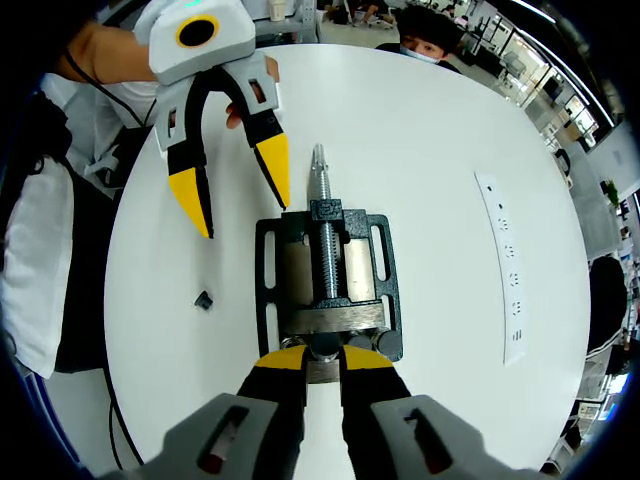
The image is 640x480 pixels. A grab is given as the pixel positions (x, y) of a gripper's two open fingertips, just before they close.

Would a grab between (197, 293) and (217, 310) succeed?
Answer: Yes

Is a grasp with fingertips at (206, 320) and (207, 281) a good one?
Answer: Yes

